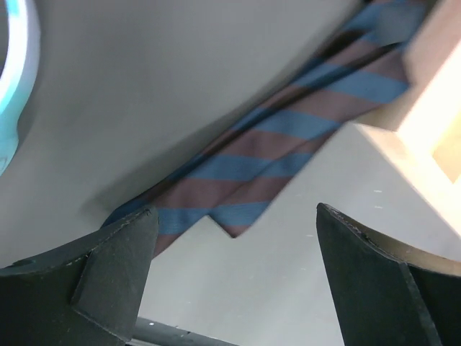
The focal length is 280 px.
Prompt: Robot self-check: advance 5.7 centimetres in gripper direction; still short of the teal headphones?
Response: Nope

Prompt: Which way must you shift to be aligned with the teal headphones: left or right? Reply in plain English.
Response: Hmm, left.

Prompt: How much more forward travel do the fingers need to be level with the brown-and-blue striped fabric necktie? Round it. Reply in plain English.
Response: It's 5 centimetres.

